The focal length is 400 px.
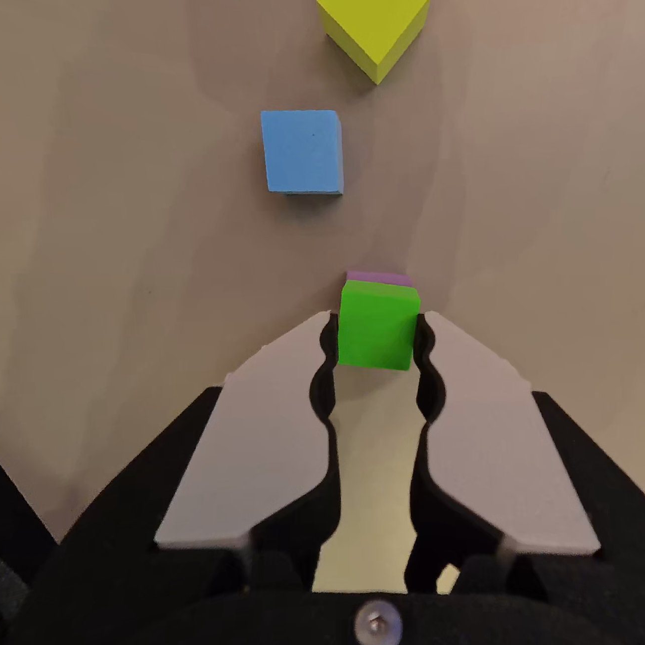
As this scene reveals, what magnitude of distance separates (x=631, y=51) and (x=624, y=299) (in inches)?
3.69

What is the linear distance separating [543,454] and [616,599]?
2.6cm

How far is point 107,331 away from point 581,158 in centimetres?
21.7

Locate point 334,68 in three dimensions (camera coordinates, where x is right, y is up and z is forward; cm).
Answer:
(0.7, 9.3, 15.7)

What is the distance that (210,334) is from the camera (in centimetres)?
19.3

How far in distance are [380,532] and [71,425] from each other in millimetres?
168

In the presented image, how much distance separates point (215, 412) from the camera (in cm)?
8.8

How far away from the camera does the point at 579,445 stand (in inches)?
2.81

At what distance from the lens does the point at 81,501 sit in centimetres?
22.8

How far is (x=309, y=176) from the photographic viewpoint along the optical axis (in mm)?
145

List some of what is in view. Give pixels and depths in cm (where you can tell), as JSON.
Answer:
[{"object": "purple cube", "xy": [381, 278]}, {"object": "green foam cube", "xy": [376, 332], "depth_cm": 13.0}, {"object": "blue cube", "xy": [302, 151], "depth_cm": 14.3}, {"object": "yellow cube", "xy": [374, 2], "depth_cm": 12.8}]

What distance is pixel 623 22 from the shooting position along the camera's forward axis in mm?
138

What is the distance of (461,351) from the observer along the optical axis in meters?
0.102

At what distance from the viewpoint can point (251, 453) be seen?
77mm

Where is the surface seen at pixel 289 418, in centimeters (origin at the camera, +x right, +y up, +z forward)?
(-0.6, -2.1, 8.5)
